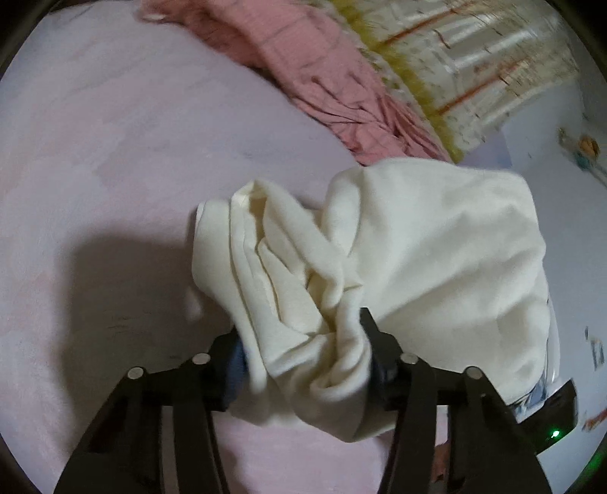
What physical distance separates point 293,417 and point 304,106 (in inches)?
21.83

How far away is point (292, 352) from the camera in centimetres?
9.1

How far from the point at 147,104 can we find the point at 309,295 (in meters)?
0.231

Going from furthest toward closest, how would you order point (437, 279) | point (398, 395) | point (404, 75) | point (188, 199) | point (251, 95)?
point (404, 75), point (251, 95), point (188, 199), point (437, 279), point (398, 395)

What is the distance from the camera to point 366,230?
0.410ft

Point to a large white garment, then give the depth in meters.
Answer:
(436, 258), 0.124 meters

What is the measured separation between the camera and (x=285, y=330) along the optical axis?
0.309 feet

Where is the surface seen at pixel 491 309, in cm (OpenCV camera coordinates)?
(12.1, 3.5, 10.9)

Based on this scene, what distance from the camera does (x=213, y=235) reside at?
0.400 ft

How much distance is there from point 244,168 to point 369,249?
0.158m

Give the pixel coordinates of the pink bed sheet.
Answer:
(95, 171)

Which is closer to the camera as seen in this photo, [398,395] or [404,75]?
[398,395]

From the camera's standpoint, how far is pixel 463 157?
40.99 inches

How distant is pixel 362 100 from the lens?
54.4 cm

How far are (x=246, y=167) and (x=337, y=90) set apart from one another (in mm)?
431

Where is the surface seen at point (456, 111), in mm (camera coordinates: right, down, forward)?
(828, -760, 866)

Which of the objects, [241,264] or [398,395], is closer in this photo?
[398,395]

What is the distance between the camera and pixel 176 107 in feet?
0.604

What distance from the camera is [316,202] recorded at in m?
0.288
